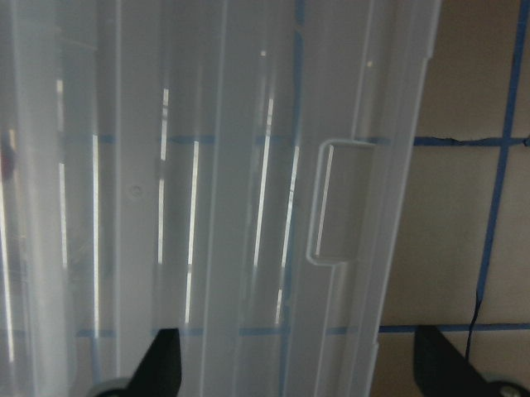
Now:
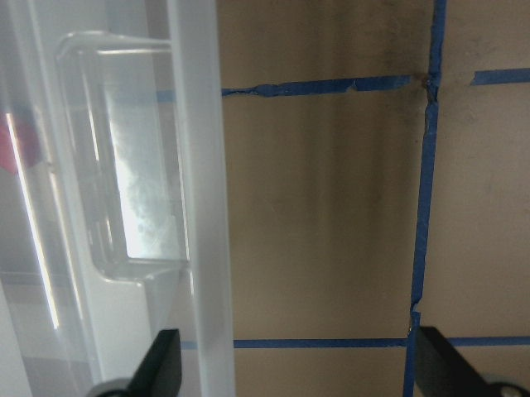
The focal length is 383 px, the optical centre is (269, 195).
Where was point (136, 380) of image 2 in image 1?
on the gripper
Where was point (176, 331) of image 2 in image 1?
on the gripper
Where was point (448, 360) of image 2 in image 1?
on the gripper
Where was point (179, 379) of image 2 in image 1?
on the gripper
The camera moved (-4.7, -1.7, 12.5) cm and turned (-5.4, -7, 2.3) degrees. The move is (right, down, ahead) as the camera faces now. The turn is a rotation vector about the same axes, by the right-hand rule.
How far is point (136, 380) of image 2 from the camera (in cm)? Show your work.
Same point in image 1: it moves with the camera, so can't triangulate
Depth by eye ≈ 11.1 cm
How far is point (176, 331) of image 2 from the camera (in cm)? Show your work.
Same point in image 1: it moves with the camera, so can't triangulate
Depth by eye ≈ 14.2 cm
